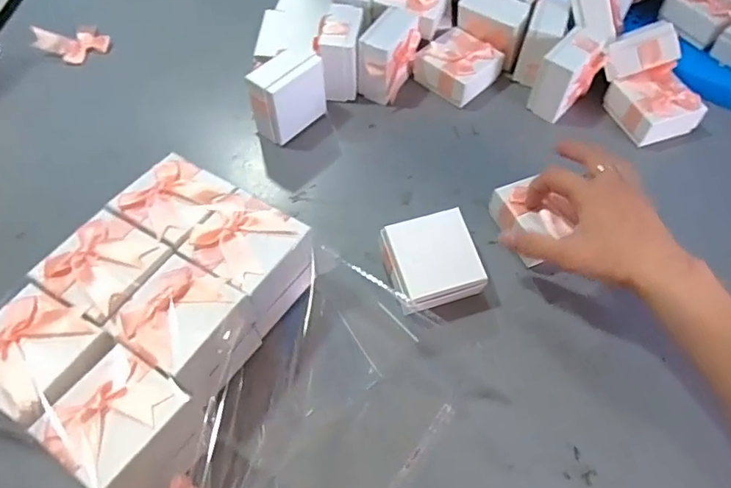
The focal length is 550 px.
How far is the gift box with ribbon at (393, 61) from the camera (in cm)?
58.5
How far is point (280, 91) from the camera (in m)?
0.526
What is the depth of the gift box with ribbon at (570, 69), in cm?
57.7
